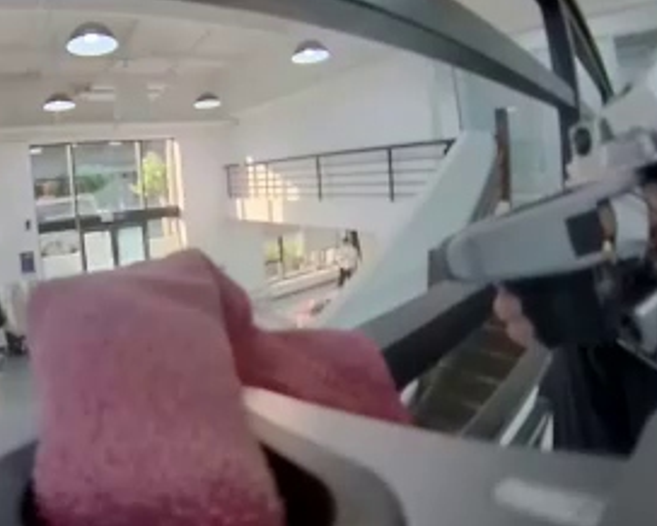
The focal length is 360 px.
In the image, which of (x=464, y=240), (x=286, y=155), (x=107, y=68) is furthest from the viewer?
(x=286, y=155)

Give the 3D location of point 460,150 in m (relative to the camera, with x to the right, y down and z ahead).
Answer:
(1.407, -1.098, 3.929)

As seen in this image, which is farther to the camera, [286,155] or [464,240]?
[286,155]

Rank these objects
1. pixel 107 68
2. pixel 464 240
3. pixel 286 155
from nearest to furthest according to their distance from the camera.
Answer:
1. pixel 464 240
2. pixel 107 68
3. pixel 286 155

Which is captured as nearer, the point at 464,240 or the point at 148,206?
the point at 464,240

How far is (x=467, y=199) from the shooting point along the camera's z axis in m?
3.809

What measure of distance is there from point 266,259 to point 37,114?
5.785 m

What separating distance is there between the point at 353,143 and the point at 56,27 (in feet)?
16.027

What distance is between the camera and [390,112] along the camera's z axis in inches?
219.67

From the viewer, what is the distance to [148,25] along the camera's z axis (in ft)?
13.980

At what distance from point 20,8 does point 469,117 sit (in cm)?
624.0

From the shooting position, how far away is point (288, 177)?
687.5 cm

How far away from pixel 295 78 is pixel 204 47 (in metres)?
1.757

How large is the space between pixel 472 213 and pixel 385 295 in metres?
1.407

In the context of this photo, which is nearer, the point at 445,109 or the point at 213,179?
the point at 445,109

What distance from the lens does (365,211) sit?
6.014 metres

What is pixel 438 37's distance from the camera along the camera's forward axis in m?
0.201

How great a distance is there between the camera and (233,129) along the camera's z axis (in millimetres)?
7617

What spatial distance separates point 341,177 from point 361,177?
1.231 feet

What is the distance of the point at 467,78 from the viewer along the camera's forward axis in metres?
5.252

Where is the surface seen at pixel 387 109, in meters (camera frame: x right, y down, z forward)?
(1.006, -2.263, 5.595)

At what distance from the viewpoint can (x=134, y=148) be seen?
6.590 m

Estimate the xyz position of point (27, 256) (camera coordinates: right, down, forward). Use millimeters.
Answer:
(-5431, 63, 5177)
